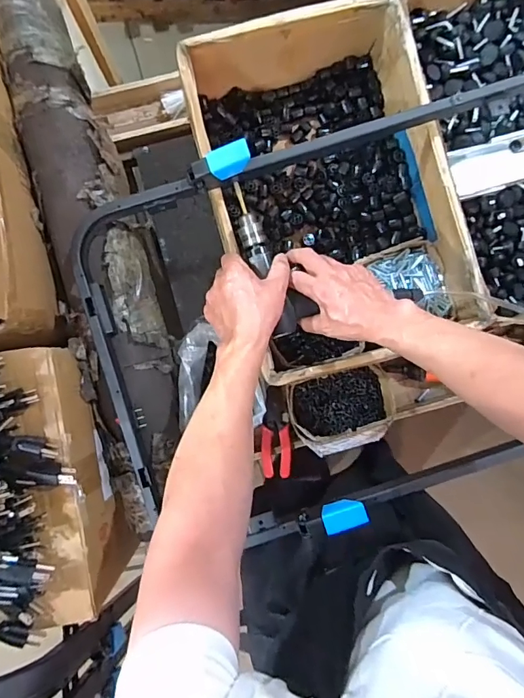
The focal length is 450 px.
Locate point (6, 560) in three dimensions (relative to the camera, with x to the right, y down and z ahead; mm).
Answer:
(-273, 225, 475)

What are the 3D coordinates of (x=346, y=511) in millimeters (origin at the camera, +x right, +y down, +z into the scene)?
(104, 201, 552)

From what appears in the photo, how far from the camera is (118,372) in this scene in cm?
59.7

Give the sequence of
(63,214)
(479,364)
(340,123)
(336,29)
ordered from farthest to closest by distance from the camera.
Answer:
(340,123) → (336,29) → (63,214) → (479,364)

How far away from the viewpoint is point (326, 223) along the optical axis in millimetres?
803

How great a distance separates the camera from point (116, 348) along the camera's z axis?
2.022 feet

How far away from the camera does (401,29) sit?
2.159 ft

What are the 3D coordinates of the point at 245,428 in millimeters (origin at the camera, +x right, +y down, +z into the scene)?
(-18, 88, 493)

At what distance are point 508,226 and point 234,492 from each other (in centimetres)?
67.5

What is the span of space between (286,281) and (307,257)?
4.9cm

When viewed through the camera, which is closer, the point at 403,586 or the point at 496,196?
the point at 403,586

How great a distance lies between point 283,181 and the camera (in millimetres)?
800

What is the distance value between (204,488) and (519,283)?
664 millimetres

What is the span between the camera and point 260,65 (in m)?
0.721

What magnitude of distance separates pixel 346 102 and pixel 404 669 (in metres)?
0.816

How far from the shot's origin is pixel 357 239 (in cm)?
78.1

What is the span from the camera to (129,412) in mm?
589

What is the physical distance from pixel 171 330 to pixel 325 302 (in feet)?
1.276

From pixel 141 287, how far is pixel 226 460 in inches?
12.19

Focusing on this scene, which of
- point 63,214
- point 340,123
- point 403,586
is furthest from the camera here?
point 340,123

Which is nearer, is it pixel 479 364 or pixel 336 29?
pixel 479 364

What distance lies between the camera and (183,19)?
1498 millimetres
